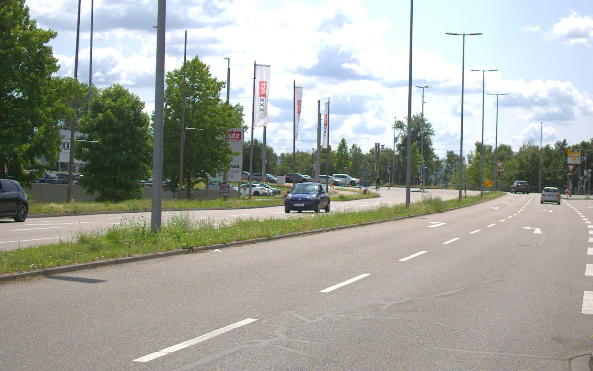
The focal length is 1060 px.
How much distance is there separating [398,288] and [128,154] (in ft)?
155

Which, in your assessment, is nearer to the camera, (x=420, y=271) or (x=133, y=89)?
(x=420, y=271)

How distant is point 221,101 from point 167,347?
66.7 m

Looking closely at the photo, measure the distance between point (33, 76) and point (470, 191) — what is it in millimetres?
36576

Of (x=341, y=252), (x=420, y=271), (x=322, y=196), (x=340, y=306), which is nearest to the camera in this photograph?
(x=340, y=306)

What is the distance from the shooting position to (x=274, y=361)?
890 centimetres

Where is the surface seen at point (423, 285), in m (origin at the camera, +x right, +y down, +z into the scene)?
(1.94, 1.54, 15.86)

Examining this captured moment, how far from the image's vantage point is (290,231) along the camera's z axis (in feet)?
83.3

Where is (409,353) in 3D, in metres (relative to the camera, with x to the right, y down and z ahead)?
(1.06, 1.58, 9.80)

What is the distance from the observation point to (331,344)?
10.1 metres

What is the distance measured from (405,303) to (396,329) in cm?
229

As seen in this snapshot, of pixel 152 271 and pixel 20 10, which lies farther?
pixel 20 10

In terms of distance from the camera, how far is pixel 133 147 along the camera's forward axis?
62032mm

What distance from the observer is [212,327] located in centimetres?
1057

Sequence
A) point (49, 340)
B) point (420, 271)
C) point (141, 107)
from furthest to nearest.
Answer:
point (141, 107)
point (420, 271)
point (49, 340)

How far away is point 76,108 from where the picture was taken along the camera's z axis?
161 feet

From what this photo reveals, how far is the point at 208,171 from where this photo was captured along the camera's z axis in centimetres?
7395

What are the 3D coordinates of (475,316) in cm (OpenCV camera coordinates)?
(218, 161, 1271)

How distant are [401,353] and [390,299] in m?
4.09

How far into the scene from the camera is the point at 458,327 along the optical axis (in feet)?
38.1

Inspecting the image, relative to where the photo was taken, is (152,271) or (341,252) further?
(341,252)

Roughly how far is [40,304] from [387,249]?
39.0ft

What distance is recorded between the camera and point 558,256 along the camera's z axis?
2338 cm
